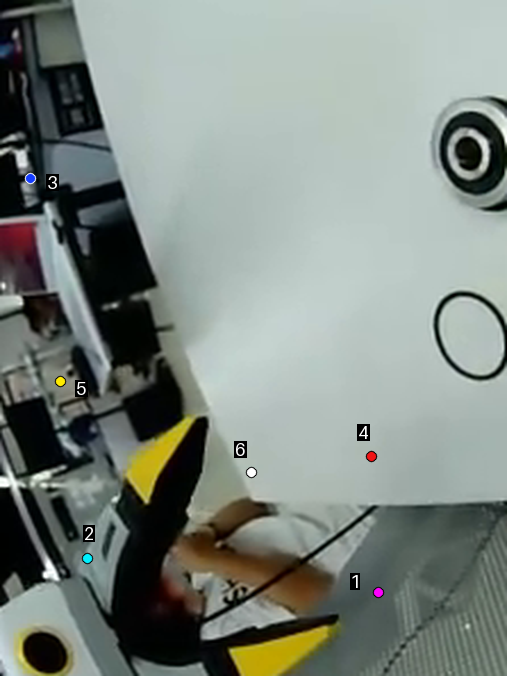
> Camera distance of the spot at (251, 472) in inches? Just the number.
21.5
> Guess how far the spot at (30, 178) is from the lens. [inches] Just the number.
95.3
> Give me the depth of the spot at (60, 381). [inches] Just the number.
172.4
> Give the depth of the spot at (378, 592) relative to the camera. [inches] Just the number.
11.0
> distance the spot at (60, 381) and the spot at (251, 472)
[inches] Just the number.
168.2
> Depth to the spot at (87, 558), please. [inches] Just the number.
9.2
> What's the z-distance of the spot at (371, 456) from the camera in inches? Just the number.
12.2
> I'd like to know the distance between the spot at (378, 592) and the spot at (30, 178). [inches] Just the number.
108.1
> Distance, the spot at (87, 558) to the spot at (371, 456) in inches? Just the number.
7.5
